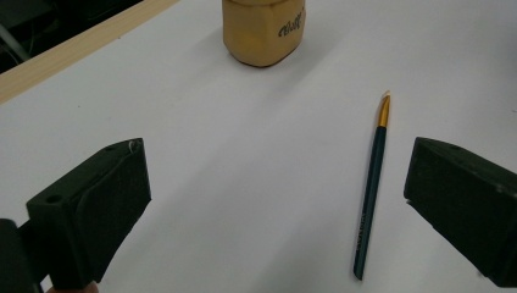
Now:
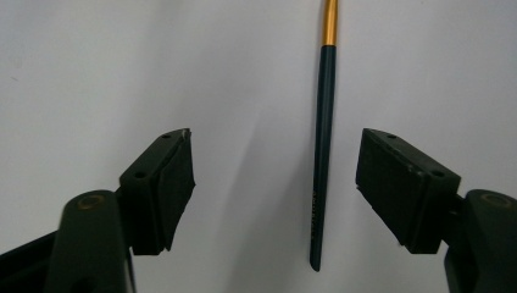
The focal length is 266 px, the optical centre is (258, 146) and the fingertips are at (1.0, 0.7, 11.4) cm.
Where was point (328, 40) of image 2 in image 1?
[382, 125]
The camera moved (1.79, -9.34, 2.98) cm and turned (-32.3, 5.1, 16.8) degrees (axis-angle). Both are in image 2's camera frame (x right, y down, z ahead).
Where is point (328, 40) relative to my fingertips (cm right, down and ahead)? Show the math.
In image 1: (382, 125)
Lens distortion: small
Without the rotation = (382, 125) rotated by (32.3, -5.1, -16.8) degrees = (345, -91)
Shift in y = -91 - 40 = -131 px
Pixels from centre = -91 - 146 = -237 px
Depth = (focal length · move down - pixels from centre · move ahead) / shift = (266 · (-9.34) - (-237) · 2.98) / (-131) = (-2484.44 - (-706.26)) / (-131) = -1778.18 / (-131) = 13.6 cm
Right of the camera = (x - centre x) · depth / focal length = (328 - 258) · 13.6 / 266 = 3.6 cm
Down from the camera = (y - centre y) · depth / focal length = (40 - 146) · 13.6 / 266 = -5.4 cm
Offset = (right, down, depth) - fingertips = (3.6, -5.4, 13.6) - (1.0, 0.7, 11.4) = (2.6, -6.1, 2.2) cm
Between the fingers? no
